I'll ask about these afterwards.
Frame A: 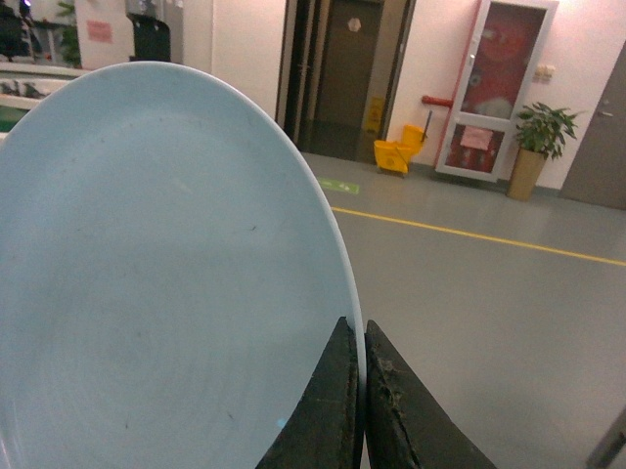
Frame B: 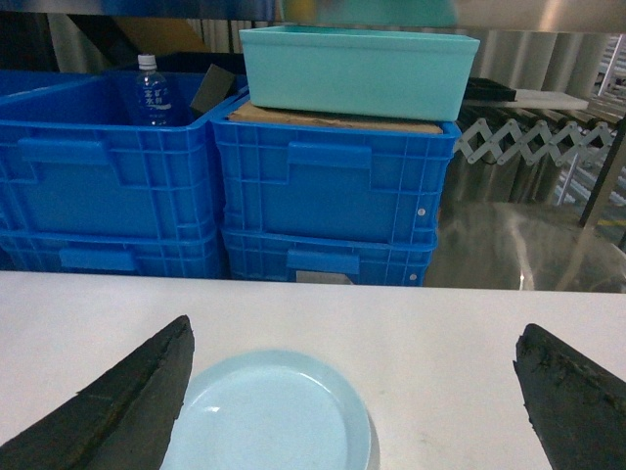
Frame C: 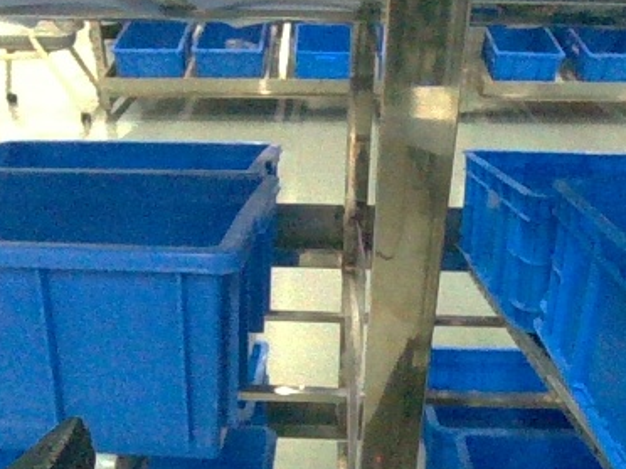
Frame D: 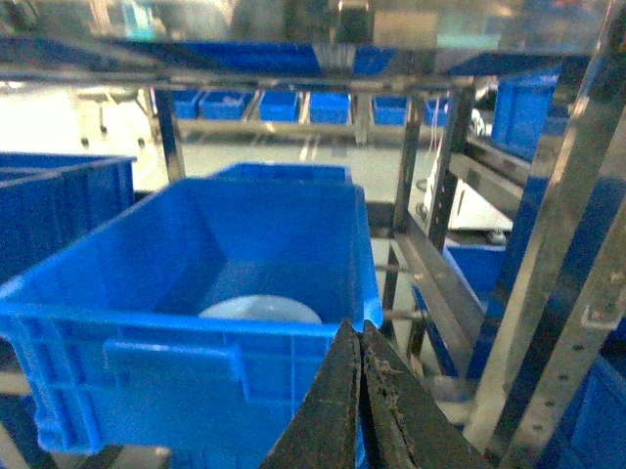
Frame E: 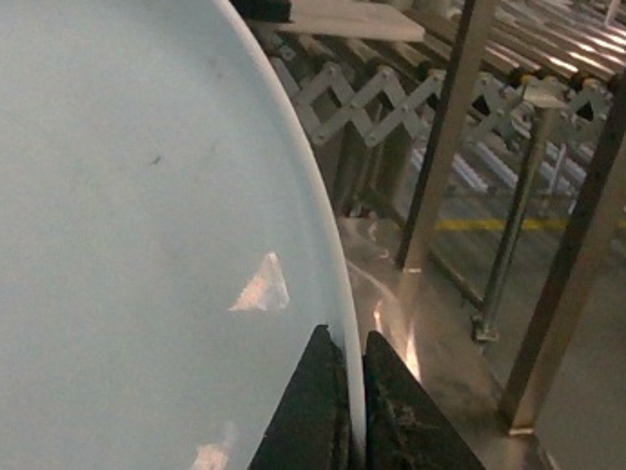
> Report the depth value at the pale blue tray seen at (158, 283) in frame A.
It's roughly 13.6 centimetres from the lens.
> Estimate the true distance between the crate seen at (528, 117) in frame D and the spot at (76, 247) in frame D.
About 97.7 centimetres.
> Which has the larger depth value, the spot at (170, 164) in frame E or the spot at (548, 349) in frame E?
The spot at (548, 349) in frame E sits farther back.
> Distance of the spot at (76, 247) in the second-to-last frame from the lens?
About 42.2 centimetres.
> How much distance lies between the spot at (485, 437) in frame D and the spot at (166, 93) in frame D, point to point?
I get 104.2 centimetres.
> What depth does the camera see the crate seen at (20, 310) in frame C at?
Depth: 48.8 centimetres.
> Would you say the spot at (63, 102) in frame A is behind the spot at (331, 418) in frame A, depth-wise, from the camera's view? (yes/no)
Yes
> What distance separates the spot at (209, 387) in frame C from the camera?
Roughly 50.3 centimetres.
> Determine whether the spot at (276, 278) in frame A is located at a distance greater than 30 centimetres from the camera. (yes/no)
No
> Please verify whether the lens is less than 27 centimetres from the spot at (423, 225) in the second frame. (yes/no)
No
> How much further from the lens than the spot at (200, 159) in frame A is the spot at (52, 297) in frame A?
Roughly 2.3 centimetres farther from the camera.
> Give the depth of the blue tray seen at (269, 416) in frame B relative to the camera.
It's 36.4 centimetres away.
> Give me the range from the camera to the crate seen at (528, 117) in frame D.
Depth: 94.3 centimetres.
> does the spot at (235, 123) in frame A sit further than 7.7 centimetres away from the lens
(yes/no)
Yes
